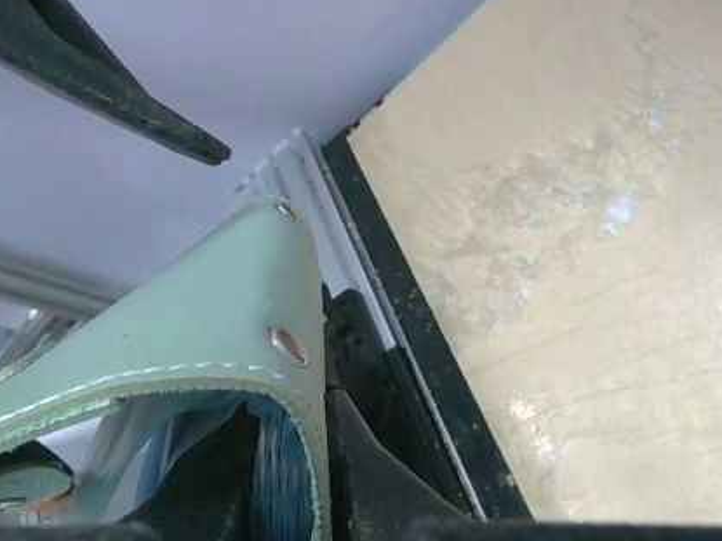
What's the front-to-back distance from the surface at (237, 362) to the surface at (456, 155), relative to the camera in cm? Answer: 48.8
What depth does the camera see the surface at (242, 176) at in cm? Answer: 71.2
From where this photo was taken, how far away is the surface at (336, 98) in cm? Answer: 66.9
Straight-line distance, the surface at (237, 362) to the surface at (336, 98) in cm? Answer: 61.4
What is the depth value of the surface at (714, 300) in cm? Answer: 41.7
Is the surface at (350, 26) more distant from the camera than 140 cm? Answer: No.
